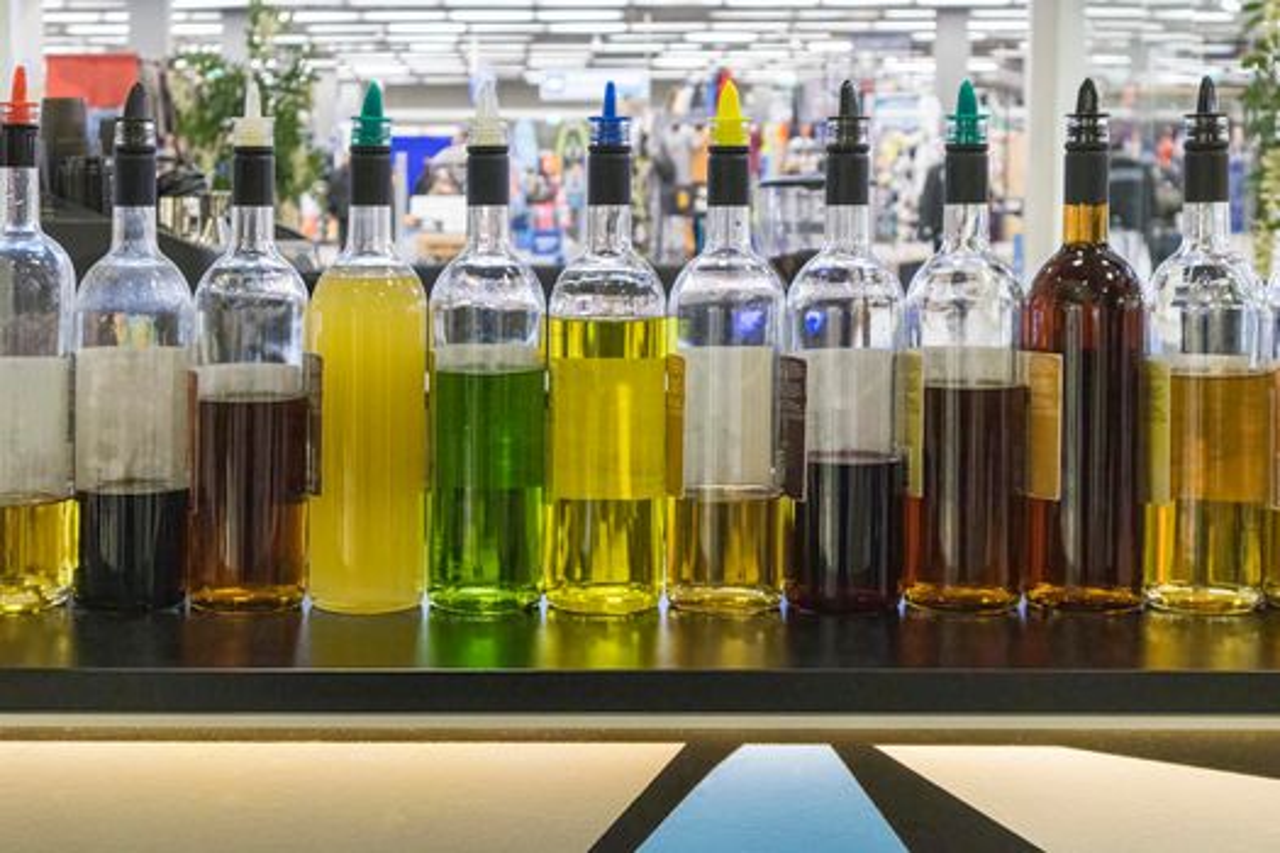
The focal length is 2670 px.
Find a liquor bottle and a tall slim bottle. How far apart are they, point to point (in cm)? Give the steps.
Liquor bottle: at (964, 398), depth ≈ 154.2 cm
Tall slim bottle: at (1208, 400), depth ≈ 154.9 cm
Difference in the image plane ≈ 14.2 cm
Depth difference = 154.9 − 154.2 = 0.7 cm
Total distance = √(difference in the image plane² + depth difference²) = √(14.2² + 0.7²) = 14.2 cm
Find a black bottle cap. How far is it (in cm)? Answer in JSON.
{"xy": [1205, 149], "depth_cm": 155.4}
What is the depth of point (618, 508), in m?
1.525
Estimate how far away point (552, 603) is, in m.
1.551
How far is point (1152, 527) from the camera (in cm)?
155.7
